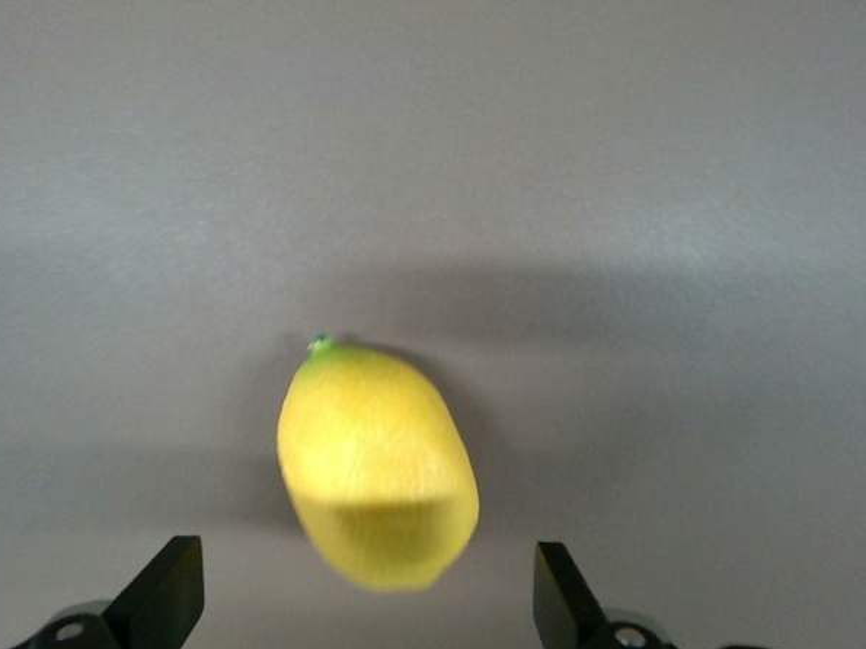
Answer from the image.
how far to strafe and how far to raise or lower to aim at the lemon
1 millimetre to the right and 26 millimetres up in the gripper's frame.

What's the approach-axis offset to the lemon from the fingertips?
15 millimetres or so.

